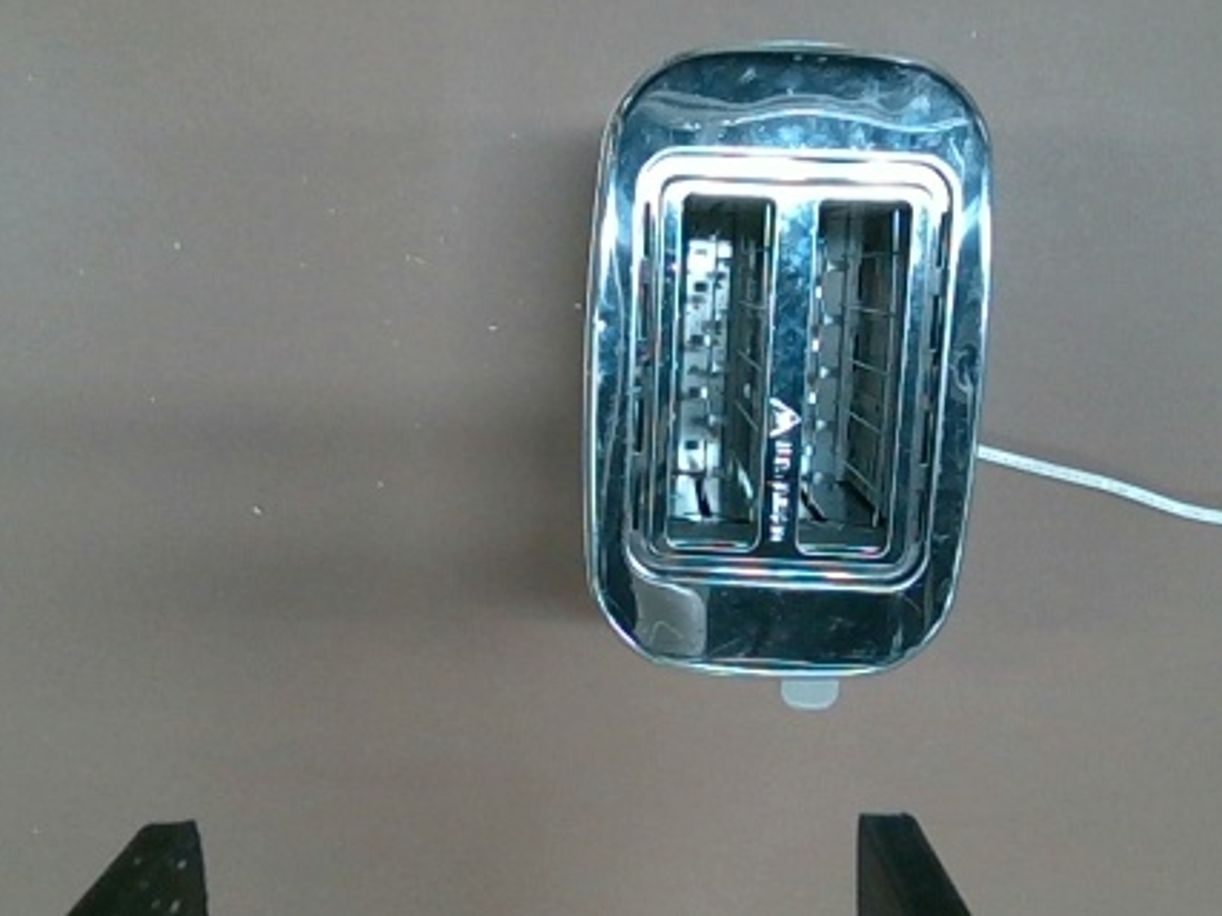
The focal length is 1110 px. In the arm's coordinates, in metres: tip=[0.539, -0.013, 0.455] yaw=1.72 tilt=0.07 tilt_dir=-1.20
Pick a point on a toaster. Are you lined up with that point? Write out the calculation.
Toaster: pixel (794, 407)
Spot straight below the gripper: (617, 491)
Gap right in the picture: about 0.070 m
Gap up in the picture: about 0.033 m
Picture right, in the arm's axes = (cos(yaw), sin(yaw)) = (cos(1.72), sin(1.72)) = (-0.149, 0.989)
Picture up, in the arm's axes = (-sin(yaw), cos(yaw)) = (-0.989, -0.149)
Move = gap right * picture right + gap up * picture up = 0.070 * (-0.149, 0.989) + 0.033 * (-0.989, -0.149) = (-0.043, 0.064) m
Target = tip + move = (0.539, -0.013) + (-0.043, 0.064) = (0.496, 0.051) m
Distance to move = sqrt((-0.043)^2 + 0.064^2) = 0.077 m
Lined up (within 0.02 m)? 0.077 >= 0.02, so no
